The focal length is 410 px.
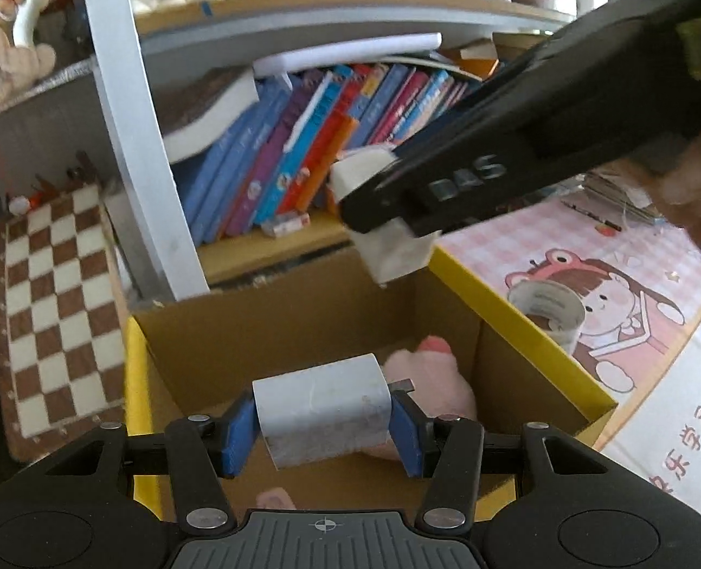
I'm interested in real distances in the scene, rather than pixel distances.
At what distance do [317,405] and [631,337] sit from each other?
1.282 ft

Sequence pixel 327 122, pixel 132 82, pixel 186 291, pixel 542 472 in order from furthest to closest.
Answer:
pixel 327 122 → pixel 186 291 → pixel 132 82 → pixel 542 472

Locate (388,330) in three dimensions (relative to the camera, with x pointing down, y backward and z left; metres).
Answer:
(0.042, -0.372, -0.036)

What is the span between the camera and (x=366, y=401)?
5.34 inches

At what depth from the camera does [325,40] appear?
0.585 m

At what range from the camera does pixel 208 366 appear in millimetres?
312

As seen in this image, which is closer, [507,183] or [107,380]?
[507,183]

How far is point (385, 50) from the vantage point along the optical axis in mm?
378

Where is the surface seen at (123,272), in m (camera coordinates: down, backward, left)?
(-0.017, -0.443, 0.277)

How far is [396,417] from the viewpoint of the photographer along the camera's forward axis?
0.128 m

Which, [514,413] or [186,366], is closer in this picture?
[514,413]

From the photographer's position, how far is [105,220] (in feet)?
1.213

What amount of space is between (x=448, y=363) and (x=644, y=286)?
0.368 m

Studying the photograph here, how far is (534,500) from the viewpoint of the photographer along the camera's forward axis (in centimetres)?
6.0

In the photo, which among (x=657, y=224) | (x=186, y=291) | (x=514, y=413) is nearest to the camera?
(x=514, y=413)

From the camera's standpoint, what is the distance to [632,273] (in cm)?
45.3

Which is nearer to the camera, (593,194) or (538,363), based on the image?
(538,363)

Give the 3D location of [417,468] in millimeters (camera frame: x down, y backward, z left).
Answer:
(48, -97, -18)

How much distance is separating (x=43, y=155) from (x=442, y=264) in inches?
23.89

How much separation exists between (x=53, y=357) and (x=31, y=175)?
0.334 m

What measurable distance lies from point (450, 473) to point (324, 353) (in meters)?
0.287

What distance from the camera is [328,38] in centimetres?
58.3

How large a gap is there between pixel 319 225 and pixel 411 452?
16.86 inches
